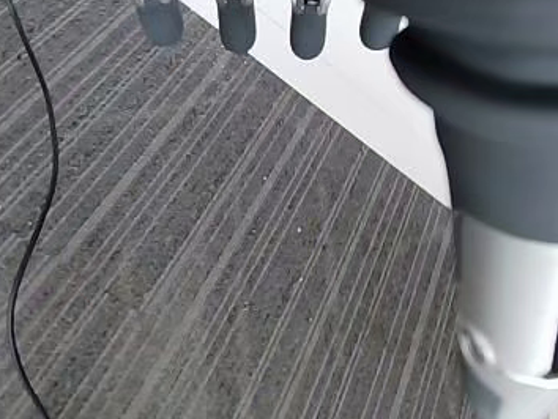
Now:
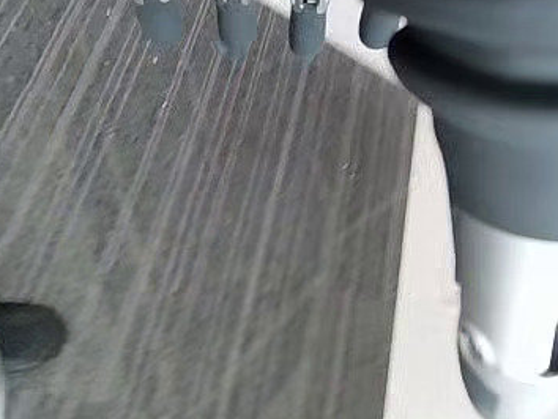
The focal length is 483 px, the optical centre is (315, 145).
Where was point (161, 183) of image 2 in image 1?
[283, 370]
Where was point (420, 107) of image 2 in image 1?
hidden
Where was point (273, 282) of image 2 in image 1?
out of view
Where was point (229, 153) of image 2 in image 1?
[354, 343]
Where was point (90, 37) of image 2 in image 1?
[245, 202]
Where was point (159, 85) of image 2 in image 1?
[298, 258]
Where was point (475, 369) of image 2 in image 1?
on the gripper
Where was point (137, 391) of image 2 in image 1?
out of view
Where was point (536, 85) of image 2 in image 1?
on the gripper
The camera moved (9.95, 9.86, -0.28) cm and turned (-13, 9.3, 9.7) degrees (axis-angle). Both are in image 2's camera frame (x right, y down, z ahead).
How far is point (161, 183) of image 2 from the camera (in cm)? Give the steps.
In image 1: (283, 370)
Lens distortion: small
Corrected for the turn = (283, 370) rotated by (13, -9.3, -9.7) degrees = (236, 259)
Disparity in y = 259 - 183 = 76 px
Pixels from centre = 259 - 145 = 114 px
Depth = (focal length × move down - pixels from centre × move ahead) / disparity = (483 × 9.86 - 114 × (-0.28)) / 76 = (4762.38 - (-31.92)) / 76 = 4794.3 / 76 = 63.1 cm
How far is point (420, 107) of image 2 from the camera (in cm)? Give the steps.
In image 1: hidden, so can't triangulate
Depth by eye ≈ 96.3 cm
